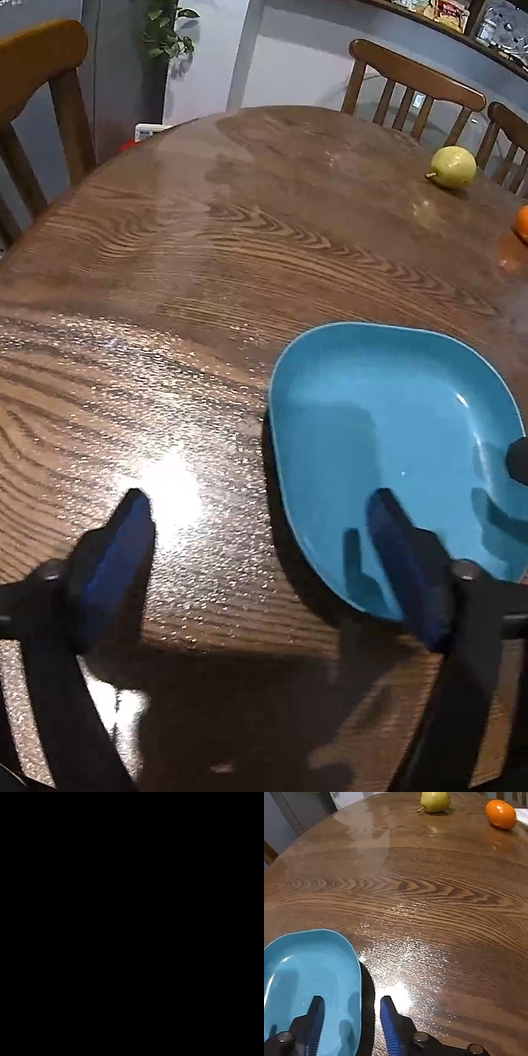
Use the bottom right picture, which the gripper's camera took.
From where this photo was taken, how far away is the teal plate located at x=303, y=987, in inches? That's 6.1in.
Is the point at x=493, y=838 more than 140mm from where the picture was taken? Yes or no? yes
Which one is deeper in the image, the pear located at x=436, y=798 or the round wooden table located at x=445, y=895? The pear is farther.
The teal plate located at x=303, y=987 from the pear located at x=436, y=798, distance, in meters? Approximately 0.370m.
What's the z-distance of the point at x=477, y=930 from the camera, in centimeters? Roughly 17.2cm.
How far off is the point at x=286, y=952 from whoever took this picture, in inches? That's 6.8in.
